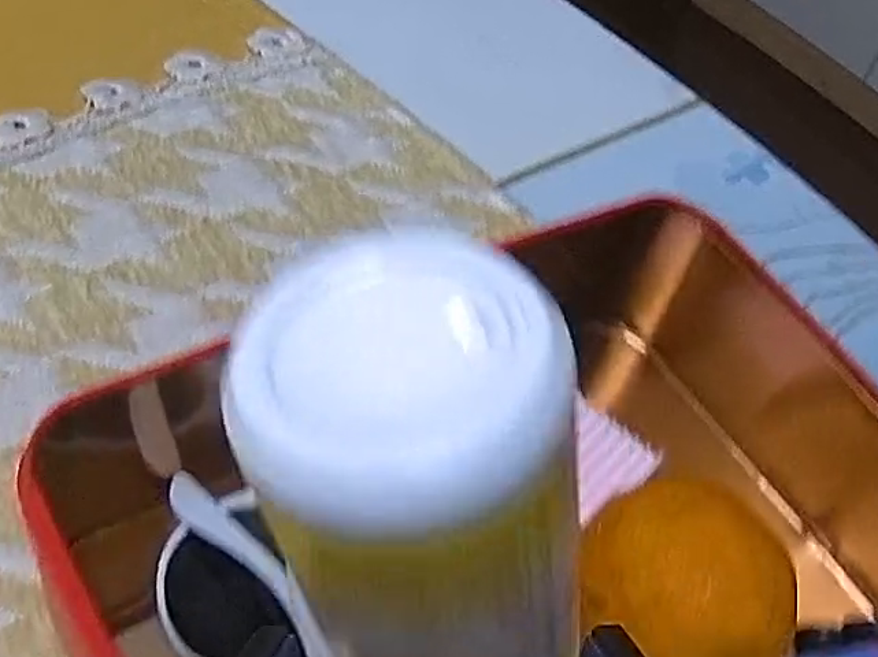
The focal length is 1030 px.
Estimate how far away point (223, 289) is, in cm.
29.2
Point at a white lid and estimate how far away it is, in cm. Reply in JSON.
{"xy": [399, 386], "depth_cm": 11.5}
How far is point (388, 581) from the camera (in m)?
0.121
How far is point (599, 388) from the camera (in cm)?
29.3
